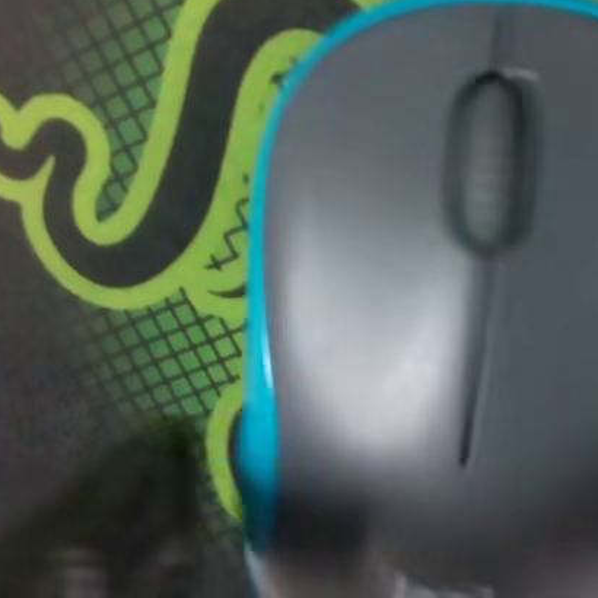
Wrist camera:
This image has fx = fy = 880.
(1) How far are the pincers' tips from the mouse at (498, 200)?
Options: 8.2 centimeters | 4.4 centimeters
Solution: 4.4 centimeters
